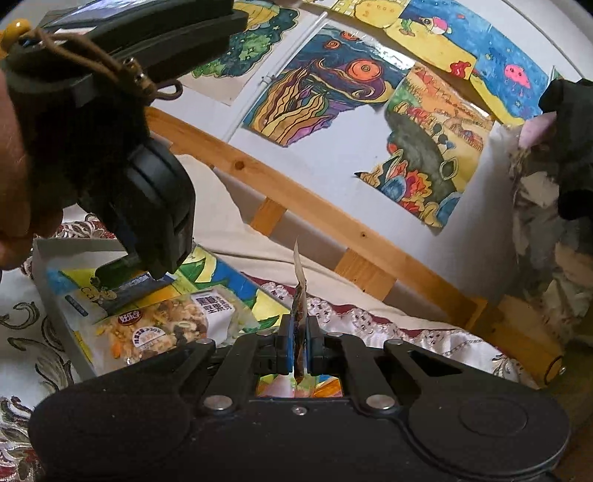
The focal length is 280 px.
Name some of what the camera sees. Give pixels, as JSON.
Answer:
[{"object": "thin flat snack packet", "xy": [301, 285]}, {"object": "box", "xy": [55, 289]}]

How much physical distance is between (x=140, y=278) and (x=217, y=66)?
59.8 centimetres

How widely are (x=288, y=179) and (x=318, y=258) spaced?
166 mm

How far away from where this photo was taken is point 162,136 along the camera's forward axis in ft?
1.77

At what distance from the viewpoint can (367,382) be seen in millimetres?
64

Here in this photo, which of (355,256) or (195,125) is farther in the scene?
(195,125)

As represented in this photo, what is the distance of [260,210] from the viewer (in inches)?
21.02

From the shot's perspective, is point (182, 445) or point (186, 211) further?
point (186, 211)

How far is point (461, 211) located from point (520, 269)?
194 millimetres

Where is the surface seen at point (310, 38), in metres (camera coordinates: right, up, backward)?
(0.027, 0.549, -0.543)

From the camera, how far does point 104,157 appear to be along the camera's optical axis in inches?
3.17

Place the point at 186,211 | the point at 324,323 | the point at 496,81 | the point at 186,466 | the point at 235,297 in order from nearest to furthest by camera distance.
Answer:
the point at 186,466 → the point at 186,211 → the point at 235,297 → the point at 324,323 → the point at 496,81

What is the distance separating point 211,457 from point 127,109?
0.320 ft

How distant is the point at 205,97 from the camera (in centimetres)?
58.1

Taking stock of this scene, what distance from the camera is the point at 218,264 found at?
373 millimetres

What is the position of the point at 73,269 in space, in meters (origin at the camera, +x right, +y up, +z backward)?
(-0.225, -0.014, -0.207)

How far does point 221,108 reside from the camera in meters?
0.58

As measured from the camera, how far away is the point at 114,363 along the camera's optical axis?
116 mm
